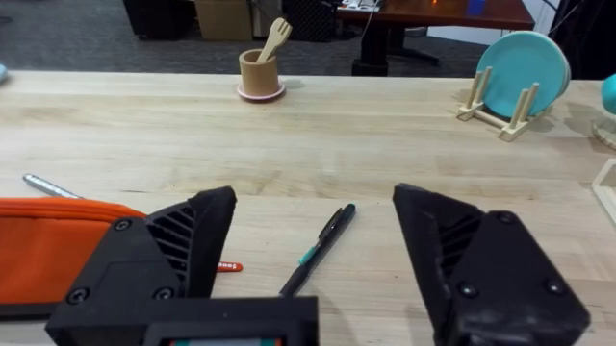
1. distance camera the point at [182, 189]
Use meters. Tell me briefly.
From the viewpoint of this photo, the point at [182, 189] is 0.413 m away.
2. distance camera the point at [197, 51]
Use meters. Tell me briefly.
From the viewpoint of this photo, the point at [197, 51] is 2.975 m away.
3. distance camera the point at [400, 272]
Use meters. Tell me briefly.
From the viewpoint of this photo, the point at [400, 272] is 0.323 m away.
